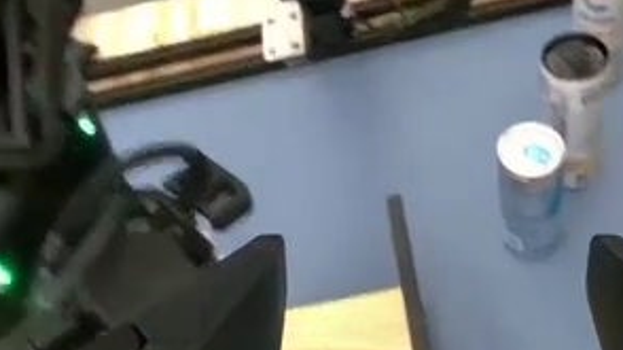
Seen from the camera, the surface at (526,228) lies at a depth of 58.1 centimetres.
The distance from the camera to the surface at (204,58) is 88.2 centimetres.
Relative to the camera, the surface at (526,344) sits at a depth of 59.4 centimetres.
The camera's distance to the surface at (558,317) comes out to 59.7 centimetres.
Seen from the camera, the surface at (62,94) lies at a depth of 31.8 centimetres.
